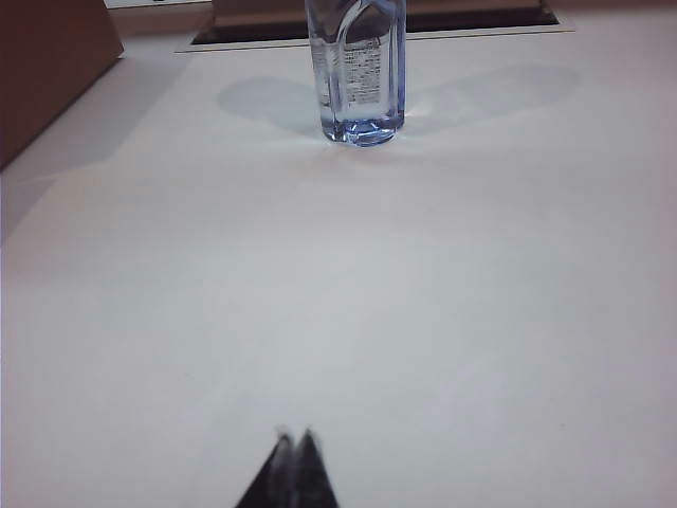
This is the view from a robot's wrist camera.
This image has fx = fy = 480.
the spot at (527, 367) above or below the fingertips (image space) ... above
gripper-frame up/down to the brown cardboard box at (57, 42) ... up by 20 mm
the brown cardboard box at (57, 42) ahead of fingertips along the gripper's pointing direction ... 375 mm
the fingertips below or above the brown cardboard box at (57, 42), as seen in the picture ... below
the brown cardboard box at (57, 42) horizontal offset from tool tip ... left by 243 mm
